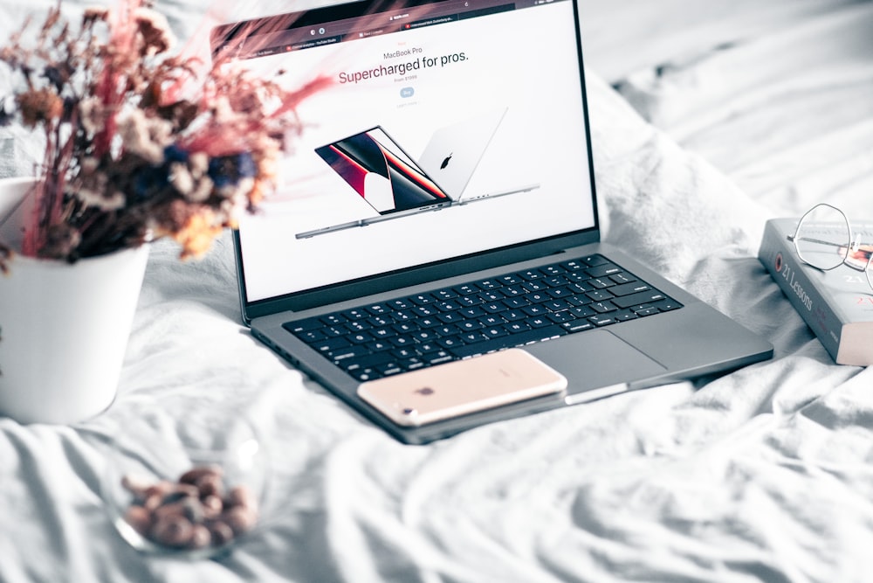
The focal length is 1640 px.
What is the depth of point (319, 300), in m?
1.154
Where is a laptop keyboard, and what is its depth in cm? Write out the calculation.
Location: (479, 317)
Opposite edges: (305, 342), (678, 303)
Size in the image = √((678 - 305)² + (342 - 303)²) = 375 px
Actual size ≈ 26.0 cm
Depth = focal length × actual size / size in the image = 1640 × 26.0 / 375 = 113.7 cm
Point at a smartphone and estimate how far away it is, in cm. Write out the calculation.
Location: (461, 386)
Opposite edges: (365, 400), (559, 372)
Size in the image = √((559 - 365)² + (400 - 372)²) = 196 px
Actual size ≈ 12.3 cm
Depth = focal length × actual size / size in the image = 1640 × 12.3 / 196 = 102.9 cm
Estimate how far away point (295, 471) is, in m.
0.967
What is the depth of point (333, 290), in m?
1.158
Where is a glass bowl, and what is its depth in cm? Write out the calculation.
Location: (185, 485)
Opposite edges: (103, 485), (265, 483)
Size in the image = √((265 - 103)² + (485 - 483)²) = 162 px
Actual size ≈ 9.0 cm
Depth = focal length × actual size / size in the image = 1640 × 9.0 / 162 = 91.1 cm
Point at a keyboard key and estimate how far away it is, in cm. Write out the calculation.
Location: (509, 341)
Opposite edges: (452, 353), (566, 330)
Size in the image = √((566 - 452)² + (353 - 330)²) = 116 px
Actual size ≈ 7.8 cm
Depth = focal length × actual size / size in the image = 1640 × 7.8 / 116 = 110.3 cm
